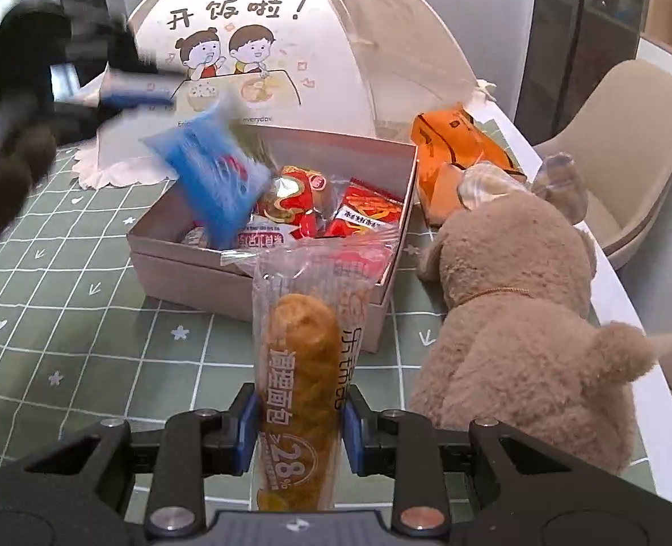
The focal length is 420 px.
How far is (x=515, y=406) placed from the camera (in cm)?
16.5

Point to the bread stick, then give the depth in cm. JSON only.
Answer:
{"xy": [301, 365], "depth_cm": 10.9}

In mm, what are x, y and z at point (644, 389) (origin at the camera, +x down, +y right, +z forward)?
(91, 262, 276)

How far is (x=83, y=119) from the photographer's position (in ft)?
0.824

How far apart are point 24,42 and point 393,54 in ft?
1.749

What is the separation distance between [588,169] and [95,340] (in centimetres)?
134.5

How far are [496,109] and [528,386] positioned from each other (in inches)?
25.29

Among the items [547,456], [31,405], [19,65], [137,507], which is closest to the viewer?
[547,456]

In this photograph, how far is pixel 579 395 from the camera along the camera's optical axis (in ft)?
0.518

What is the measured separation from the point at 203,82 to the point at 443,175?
1.021 ft

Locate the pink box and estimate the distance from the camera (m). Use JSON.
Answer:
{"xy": [193, 282], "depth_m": 0.310}

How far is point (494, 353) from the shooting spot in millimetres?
189

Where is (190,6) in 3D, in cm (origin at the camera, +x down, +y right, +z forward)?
(-35.6, -18.1, 45.4)

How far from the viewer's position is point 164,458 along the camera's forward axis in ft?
0.226

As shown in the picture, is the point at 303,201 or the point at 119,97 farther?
the point at 303,201

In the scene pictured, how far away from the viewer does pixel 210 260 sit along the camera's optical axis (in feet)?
0.946

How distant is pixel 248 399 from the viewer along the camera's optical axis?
11.2 cm

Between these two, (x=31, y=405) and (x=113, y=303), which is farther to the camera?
(x=113, y=303)

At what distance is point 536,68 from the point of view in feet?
5.542

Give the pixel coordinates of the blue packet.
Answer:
(210, 177)
